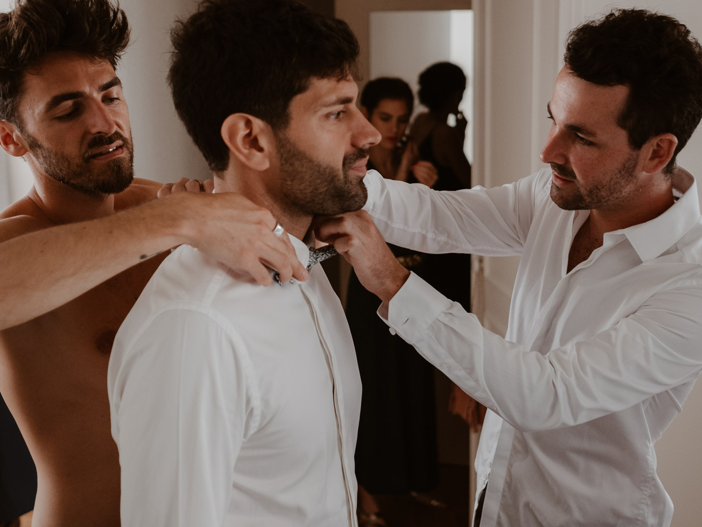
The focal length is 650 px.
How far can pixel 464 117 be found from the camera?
309cm

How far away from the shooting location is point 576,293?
1.35m

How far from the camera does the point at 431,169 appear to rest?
285cm

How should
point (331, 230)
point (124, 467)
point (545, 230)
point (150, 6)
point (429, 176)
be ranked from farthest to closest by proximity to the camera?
point (429, 176), point (150, 6), point (545, 230), point (331, 230), point (124, 467)

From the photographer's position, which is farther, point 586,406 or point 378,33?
point 378,33

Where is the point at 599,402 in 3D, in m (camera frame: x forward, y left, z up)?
(1.17, -0.45, -0.25)

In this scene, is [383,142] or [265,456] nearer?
[265,456]

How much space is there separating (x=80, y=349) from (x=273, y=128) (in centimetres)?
63

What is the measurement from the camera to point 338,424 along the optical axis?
1.08 metres

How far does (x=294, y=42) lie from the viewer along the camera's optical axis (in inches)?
38.2

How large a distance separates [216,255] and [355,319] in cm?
198

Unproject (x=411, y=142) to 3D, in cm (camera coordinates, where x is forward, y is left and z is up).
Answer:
(298, -28, 56)

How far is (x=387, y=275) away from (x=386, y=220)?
376 mm

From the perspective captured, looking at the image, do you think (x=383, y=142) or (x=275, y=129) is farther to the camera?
(x=383, y=142)

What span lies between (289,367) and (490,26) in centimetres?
189

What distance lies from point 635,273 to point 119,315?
1.05 meters

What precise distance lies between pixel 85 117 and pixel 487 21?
168 centimetres

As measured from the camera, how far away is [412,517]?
3.02 metres

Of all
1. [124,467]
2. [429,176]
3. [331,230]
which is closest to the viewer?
[124,467]

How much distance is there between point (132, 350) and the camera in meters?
0.86

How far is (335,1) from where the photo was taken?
11.4 ft

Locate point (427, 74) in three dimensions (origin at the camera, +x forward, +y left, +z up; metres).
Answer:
(3.11, -0.37, 0.91)

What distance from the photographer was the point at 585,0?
1814mm
